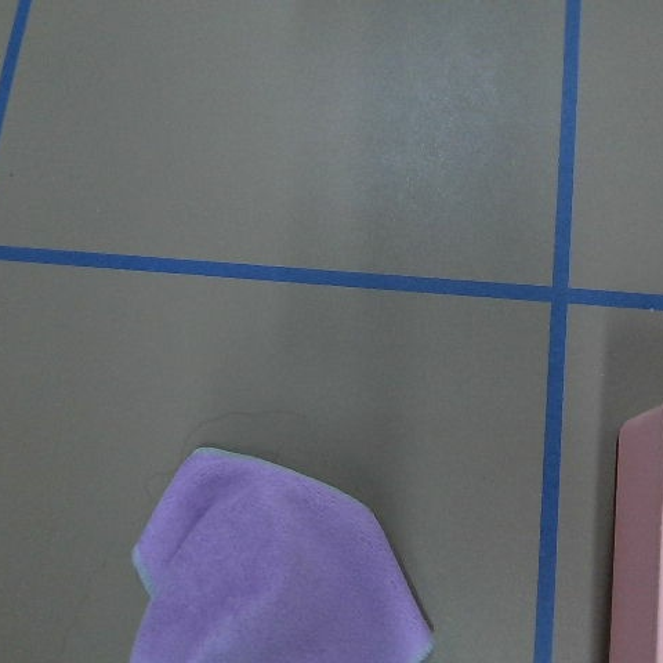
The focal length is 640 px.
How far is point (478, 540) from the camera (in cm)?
37.8
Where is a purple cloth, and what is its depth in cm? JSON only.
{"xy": [265, 567], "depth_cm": 33.7}
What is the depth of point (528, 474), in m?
0.383
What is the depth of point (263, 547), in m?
0.344
